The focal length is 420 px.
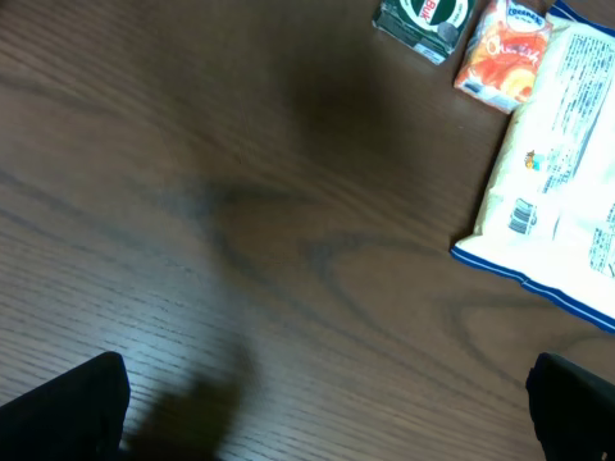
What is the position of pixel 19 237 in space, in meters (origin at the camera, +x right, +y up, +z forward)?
(-0.176, -0.004, 0.261)

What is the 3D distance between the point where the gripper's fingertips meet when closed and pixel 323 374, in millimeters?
206

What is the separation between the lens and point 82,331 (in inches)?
10.39

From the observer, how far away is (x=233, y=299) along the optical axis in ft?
0.924

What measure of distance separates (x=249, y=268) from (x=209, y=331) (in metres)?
0.049

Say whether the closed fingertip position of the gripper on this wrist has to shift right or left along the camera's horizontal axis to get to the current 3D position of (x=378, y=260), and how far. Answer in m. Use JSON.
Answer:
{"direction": "right", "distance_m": 0.049}

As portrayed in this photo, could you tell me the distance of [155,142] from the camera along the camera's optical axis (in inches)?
10.97

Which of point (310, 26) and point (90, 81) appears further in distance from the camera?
point (310, 26)

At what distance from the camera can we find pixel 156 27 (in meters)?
0.283

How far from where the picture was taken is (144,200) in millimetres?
275

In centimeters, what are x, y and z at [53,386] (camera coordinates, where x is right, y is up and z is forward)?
(-4.7, -2.9, 7.8)

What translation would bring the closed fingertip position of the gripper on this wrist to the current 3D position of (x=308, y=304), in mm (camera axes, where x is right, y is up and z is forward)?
(-2, -17, 195)

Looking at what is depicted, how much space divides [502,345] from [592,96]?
198mm

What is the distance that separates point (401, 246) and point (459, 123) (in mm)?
108

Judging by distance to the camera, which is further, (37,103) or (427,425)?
(427,425)

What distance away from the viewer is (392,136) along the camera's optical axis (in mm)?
309

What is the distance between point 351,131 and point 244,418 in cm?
21.3

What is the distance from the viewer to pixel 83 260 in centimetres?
26.7

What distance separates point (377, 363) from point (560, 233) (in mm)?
160

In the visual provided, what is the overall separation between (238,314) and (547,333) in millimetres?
244

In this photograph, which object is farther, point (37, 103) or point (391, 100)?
point (391, 100)

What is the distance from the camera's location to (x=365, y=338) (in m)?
0.296

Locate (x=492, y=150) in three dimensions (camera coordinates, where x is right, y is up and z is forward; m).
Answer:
(0.147, 0.064, 0.324)

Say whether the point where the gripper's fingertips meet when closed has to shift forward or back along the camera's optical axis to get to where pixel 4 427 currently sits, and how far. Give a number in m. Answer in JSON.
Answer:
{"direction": "back", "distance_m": 0.029}

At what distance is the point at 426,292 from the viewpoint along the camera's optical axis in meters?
0.307
